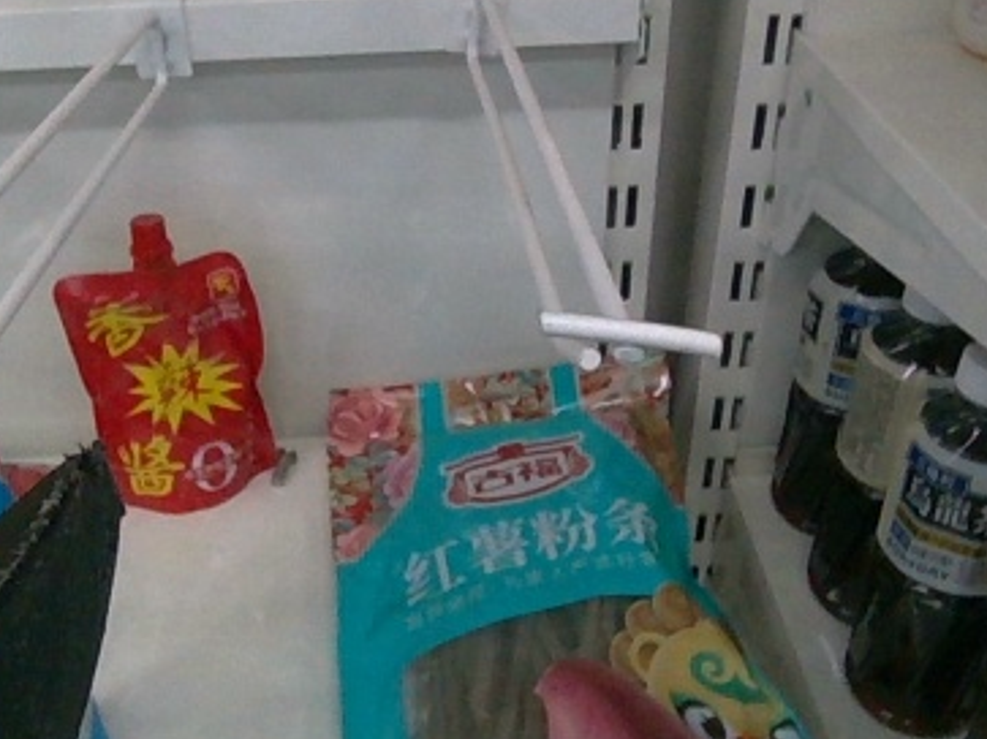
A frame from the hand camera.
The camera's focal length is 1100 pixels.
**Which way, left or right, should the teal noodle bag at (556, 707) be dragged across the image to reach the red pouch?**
Left

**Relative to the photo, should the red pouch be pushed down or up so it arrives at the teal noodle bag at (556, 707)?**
Down

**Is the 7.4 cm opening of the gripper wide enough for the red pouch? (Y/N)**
N

